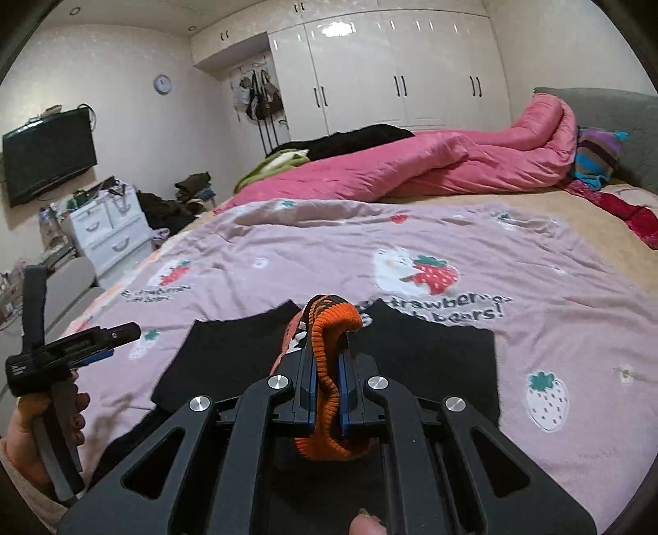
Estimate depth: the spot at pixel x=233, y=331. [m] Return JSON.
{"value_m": 0.339}
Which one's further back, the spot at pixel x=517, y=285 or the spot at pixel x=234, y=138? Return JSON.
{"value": "spot at pixel x=234, y=138"}
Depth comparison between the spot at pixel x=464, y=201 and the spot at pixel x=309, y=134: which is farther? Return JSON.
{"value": "spot at pixel x=309, y=134"}
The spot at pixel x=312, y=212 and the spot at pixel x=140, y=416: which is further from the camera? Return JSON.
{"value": "spot at pixel x=312, y=212"}
